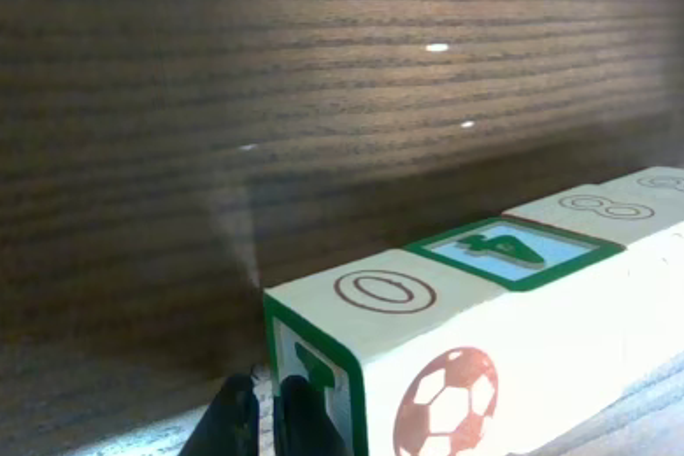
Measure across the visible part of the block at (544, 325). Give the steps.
Real span ≈ 4.2 cm
Edge pixels: (507, 213), (576, 423)
Apparent span = √((576 − 507)² + (423 − 213)²) = 221 px
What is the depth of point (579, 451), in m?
0.16
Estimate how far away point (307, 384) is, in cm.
8.7
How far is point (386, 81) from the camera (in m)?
0.11
